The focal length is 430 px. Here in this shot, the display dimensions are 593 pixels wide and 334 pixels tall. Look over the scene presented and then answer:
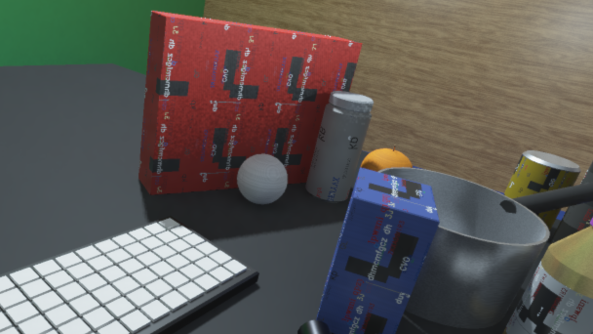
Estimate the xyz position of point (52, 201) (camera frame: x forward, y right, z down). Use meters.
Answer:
(0.457, -0.279, 0.039)

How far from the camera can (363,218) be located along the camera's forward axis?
13.01 inches

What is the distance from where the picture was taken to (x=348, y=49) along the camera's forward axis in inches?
24.36

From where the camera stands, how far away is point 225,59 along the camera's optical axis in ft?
1.680

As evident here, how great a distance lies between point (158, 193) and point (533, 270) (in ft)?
1.576

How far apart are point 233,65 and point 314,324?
0.322 meters

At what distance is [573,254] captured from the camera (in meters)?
0.362

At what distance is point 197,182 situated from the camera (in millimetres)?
558

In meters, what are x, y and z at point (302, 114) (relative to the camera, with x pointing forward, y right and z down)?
(0.618, 0.007, -0.074)

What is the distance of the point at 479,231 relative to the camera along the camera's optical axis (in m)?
0.535

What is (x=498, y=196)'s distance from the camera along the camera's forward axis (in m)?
0.518

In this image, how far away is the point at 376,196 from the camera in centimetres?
33.7

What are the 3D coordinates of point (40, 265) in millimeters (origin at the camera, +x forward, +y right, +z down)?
(333, -215, 82)

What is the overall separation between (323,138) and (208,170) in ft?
0.540

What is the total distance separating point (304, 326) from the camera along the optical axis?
33.8 cm

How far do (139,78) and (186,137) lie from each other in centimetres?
68.6
